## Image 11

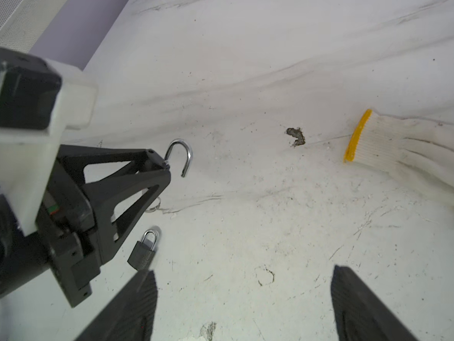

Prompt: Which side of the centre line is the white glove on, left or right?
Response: Right

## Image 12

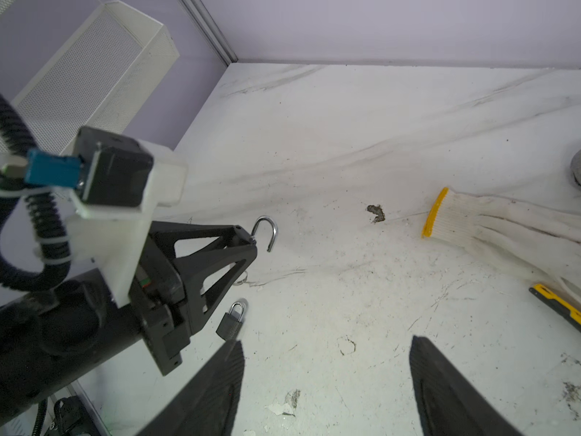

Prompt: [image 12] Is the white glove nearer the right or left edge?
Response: Right

